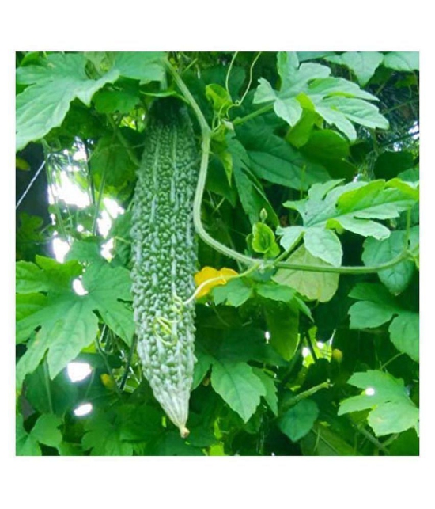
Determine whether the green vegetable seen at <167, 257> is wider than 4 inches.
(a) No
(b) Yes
(a)
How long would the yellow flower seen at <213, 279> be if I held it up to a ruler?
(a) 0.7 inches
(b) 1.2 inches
(b)
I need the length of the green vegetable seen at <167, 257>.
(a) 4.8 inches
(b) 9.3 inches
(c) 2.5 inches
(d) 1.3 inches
(b)
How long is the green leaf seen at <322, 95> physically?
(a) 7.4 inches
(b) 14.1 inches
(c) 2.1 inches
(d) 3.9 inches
(d)
